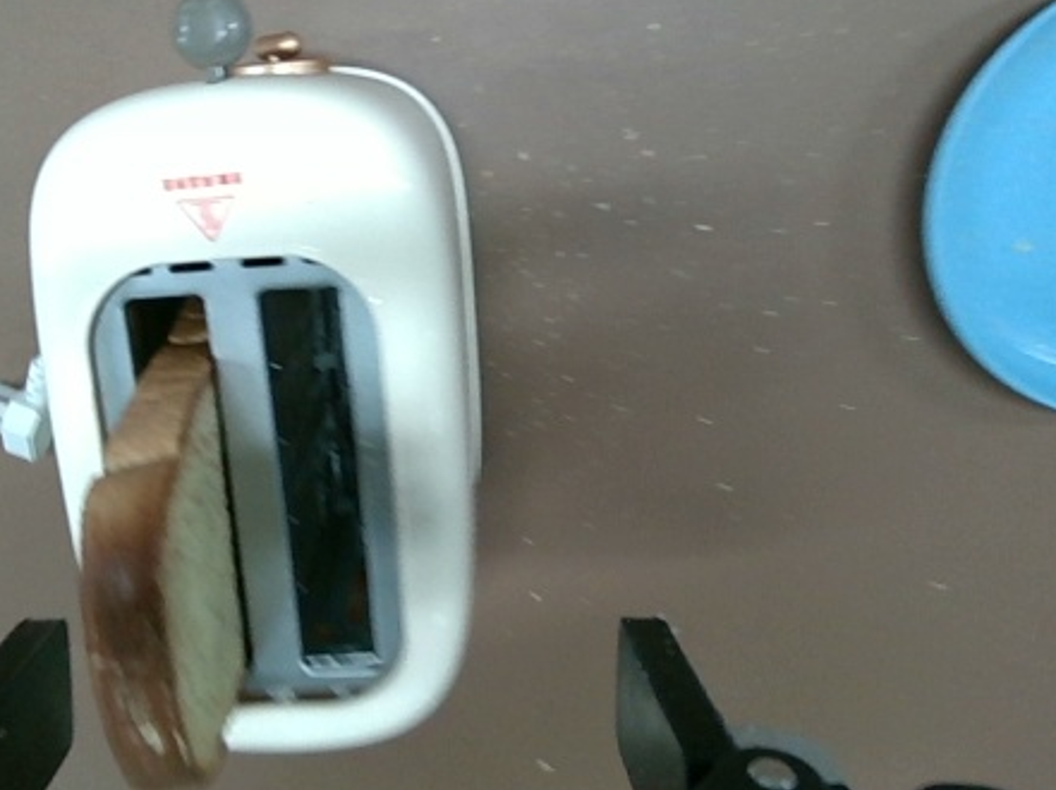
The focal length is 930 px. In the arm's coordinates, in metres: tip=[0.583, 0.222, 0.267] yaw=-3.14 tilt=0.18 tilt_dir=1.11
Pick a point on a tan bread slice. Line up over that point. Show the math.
Tan bread slice: at (161, 570)
Spot straight below the gripper: (401, 399)
Gap right in the image ≈ -0.052 m
Gap up in the image ≈ -0.019 m
Image right, in the arm's axes = (cos(yaw), sin(yaw)) = (cos(-3.14), sin(-3.14)) = (-1.000, -0.002)
Image up, in the arm's axes = (-sin(yaw), cos(yaw)) = (0.002, -1.000)
Move = gap right × image right + gap up × image up = -0.052 × (-1.000, -0.002) + (-0.019) × (0.002, -1.000) = (0.052, 0.019) m
Goal = tip + move = (0.583, 0.222) + (0.052, 0.019) = (0.635, 0.241) m
Length of the move = √(0.052² + 0.019²) = 0.055 m
Lined up already (within 0.02 m)? 0.055 ≥ 0.02, so no
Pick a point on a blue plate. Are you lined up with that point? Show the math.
Blue plate: at (1045, 199)
Spot straight below the gripper: (401, 399)
Gap right in the image ≈ 0.271 m
Gap up in the image ≈ 0.034 m
Image right, in the arm's axes = (cos(yaw), sin(yaw)) = (cos(-3.14), sin(-3.14)) = (-1.000, -0.002)
Image up, in the arm's axes = (-sin(yaw), cos(yaw)) = (0.002, -1.000)
Move = gap right × image right + gap up × image up = 0.271 × (-1.000, -0.002) + 0.034 × (0.002, -1.000) = (-0.271, -0.035) m
Goal = tip + move = (0.583, 0.222) + (-0.271, -0.035) = (0.312, 0.187) m
Length of the move = √((-0.271)² + (-0.035)²) = 0.273 m
Lined up (within 0.02 m)? 0.273 ≥ 0.02, so no
